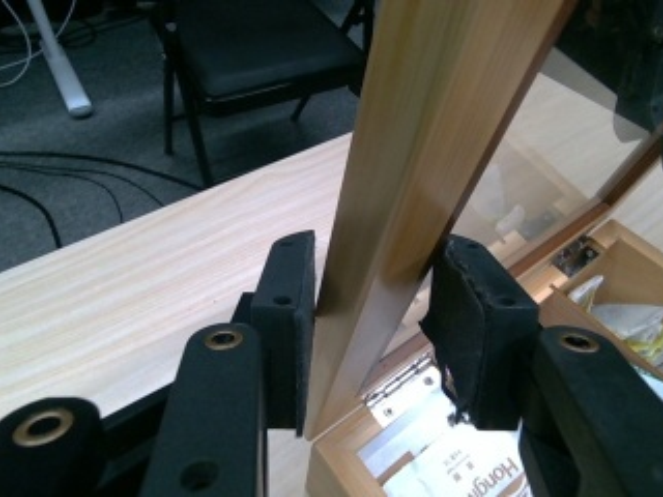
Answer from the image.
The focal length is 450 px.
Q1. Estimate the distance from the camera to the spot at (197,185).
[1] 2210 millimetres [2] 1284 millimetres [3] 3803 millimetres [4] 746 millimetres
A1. [2] 1284 millimetres

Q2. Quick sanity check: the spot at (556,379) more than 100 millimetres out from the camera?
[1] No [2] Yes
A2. [1] No

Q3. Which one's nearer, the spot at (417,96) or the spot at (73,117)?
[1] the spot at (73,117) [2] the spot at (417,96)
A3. [2] the spot at (417,96)

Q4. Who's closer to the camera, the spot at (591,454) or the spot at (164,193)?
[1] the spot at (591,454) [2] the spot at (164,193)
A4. [1] the spot at (591,454)

